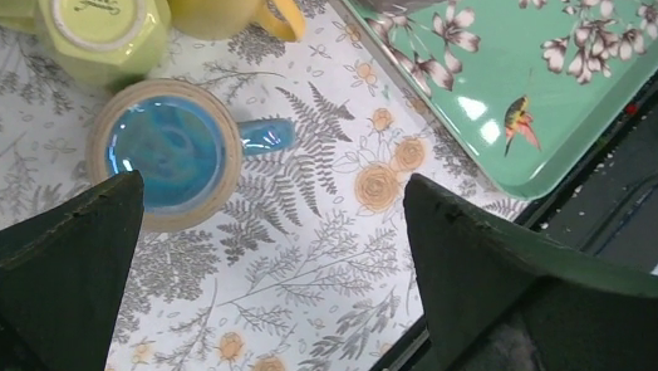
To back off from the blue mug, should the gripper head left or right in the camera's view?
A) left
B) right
B
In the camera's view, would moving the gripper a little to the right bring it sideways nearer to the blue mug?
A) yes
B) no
B
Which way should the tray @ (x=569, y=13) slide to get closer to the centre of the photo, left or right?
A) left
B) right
A
